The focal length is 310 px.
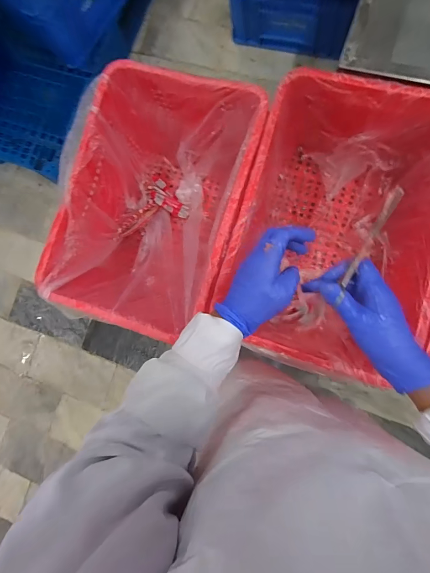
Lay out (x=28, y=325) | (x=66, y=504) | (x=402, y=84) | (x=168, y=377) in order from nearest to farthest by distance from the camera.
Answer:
1. (x=66, y=504)
2. (x=168, y=377)
3. (x=402, y=84)
4. (x=28, y=325)

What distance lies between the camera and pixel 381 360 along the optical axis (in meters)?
0.332

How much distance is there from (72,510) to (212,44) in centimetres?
167.1

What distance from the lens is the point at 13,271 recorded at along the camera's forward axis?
1480 mm

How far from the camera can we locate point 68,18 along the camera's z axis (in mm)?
1194

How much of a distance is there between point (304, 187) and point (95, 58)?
114.5cm

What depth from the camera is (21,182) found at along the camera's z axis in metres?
1.461

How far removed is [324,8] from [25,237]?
1.548 meters

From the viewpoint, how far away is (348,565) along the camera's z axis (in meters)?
0.167

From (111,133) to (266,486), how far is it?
2.312 ft

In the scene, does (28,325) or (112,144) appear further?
(28,325)

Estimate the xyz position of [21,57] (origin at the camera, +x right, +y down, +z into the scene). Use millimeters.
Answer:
(-777, -920, 1252)

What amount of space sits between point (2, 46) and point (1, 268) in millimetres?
906

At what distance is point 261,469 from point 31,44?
1675 mm

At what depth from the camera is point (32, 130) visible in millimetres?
1333

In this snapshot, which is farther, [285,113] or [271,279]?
[285,113]

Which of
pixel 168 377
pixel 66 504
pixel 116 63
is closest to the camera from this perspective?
pixel 66 504

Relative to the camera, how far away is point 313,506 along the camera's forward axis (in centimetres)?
20.2

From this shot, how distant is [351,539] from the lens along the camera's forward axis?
7.22 inches

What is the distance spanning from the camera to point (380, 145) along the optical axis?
2.161ft

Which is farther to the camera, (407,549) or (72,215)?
(72,215)

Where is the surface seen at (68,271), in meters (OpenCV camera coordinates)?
(-0.309, -0.031, 0.658)

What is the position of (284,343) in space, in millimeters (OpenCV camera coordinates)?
(131, 107, 587)
